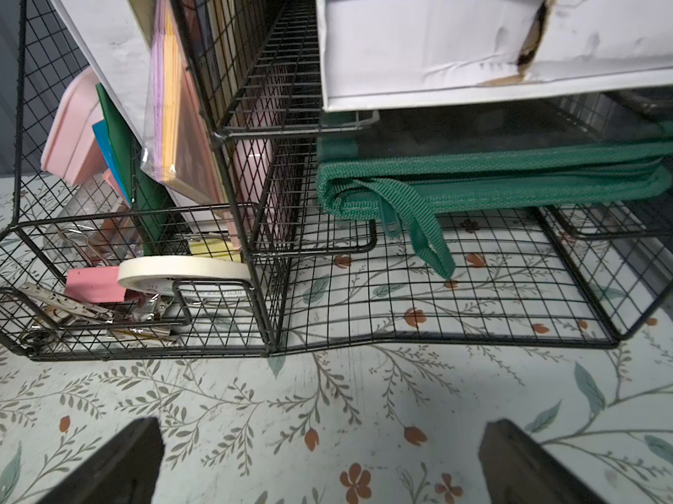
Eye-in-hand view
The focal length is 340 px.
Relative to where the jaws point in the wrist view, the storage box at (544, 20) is 9.9 centimetres up.
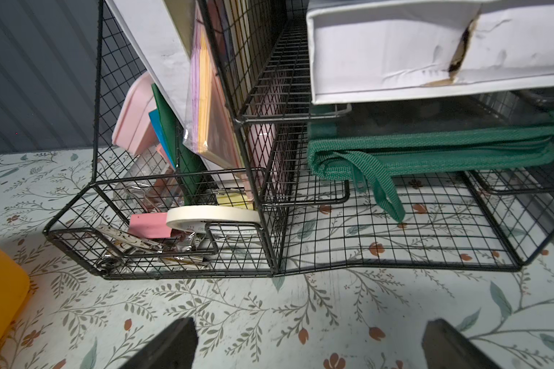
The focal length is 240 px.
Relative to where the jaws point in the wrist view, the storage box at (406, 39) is 9.8 centimetres up.
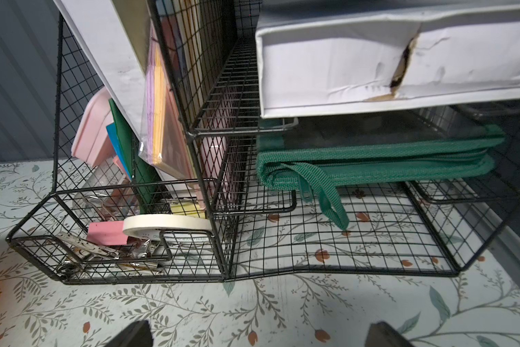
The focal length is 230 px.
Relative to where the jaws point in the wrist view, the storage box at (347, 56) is 9.8 centimetres up.
